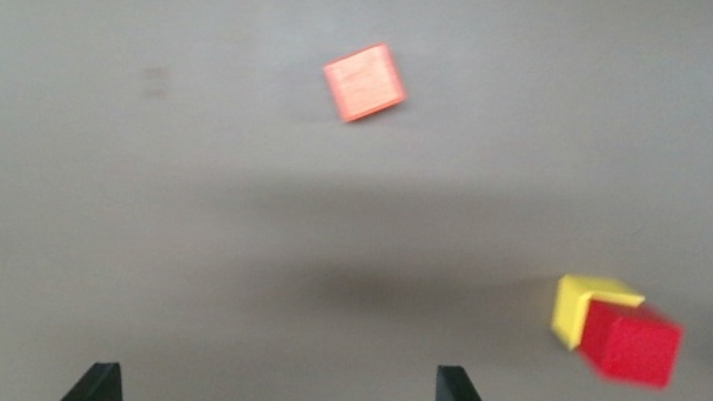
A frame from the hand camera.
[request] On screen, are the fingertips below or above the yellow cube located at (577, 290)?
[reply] Below
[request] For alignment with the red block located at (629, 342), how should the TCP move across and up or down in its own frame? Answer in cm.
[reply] Right by 23.9 centimeters / down by 7.8 centimeters
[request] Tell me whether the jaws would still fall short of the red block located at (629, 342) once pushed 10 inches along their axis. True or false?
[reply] False
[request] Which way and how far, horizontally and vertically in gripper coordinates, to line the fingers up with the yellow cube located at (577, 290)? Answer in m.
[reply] Right by 0.235 meters / down by 0.061 meters
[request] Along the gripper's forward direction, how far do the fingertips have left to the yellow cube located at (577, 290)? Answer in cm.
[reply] Roughly 28.5 centimeters
